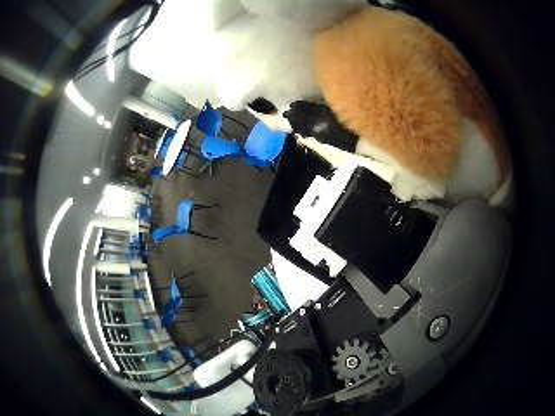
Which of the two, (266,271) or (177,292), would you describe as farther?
(177,292)

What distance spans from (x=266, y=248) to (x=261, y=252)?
0.285ft

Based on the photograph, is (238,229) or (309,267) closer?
(309,267)

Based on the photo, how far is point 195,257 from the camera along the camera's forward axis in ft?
6.926

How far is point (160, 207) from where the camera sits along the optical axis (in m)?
3.712

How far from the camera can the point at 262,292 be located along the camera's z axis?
53.5cm

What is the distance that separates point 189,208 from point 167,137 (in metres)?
4.202

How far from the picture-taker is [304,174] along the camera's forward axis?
268 millimetres

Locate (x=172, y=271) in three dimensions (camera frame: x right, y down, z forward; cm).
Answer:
(-254.2, 163.2, 242.4)

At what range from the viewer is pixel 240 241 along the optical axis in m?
1.699

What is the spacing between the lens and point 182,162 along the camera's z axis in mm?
2379

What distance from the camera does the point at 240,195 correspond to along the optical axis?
1886 mm

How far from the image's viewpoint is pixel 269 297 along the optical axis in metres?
0.513

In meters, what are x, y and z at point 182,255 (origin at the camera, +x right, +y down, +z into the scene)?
(-2.023, 1.104, 2.339)

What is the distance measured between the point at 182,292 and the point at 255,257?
7.588 ft

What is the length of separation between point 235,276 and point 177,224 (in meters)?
1.170

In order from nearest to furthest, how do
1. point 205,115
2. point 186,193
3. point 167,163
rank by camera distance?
point 205,115 → point 167,163 → point 186,193

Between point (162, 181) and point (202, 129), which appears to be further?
point (162, 181)

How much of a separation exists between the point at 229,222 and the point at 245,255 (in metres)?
0.550

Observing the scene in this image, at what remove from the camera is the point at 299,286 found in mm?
401

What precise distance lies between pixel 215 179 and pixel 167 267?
2919 millimetres

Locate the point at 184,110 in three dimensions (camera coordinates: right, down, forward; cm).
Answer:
(-339.8, -355.4, 346.5)

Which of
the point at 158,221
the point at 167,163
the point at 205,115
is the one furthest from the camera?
the point at 158,221
